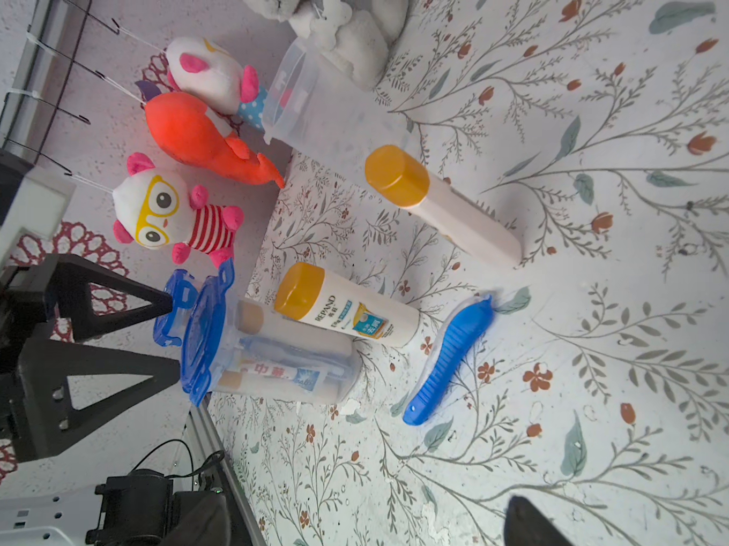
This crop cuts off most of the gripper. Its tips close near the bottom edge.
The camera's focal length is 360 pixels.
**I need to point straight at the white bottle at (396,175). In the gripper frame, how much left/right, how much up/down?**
Go 0.5 in right and 2.6 in up.

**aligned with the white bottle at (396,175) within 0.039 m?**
No.

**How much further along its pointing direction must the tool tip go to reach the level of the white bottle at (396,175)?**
Still 5.1 in.

